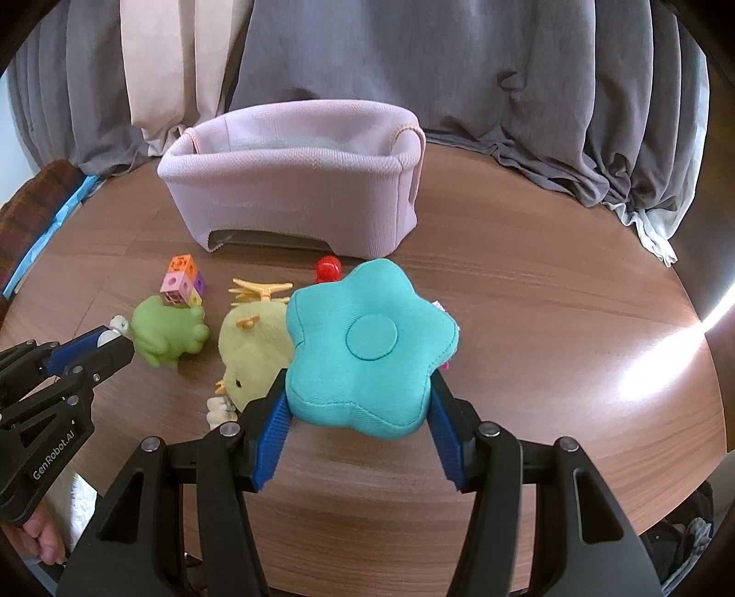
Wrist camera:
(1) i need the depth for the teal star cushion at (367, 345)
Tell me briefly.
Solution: Close to 109 mm.
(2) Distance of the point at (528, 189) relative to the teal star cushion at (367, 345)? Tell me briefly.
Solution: Somewhere around 430 mm.
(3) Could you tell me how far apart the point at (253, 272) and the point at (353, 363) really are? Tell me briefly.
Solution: ~179 mm
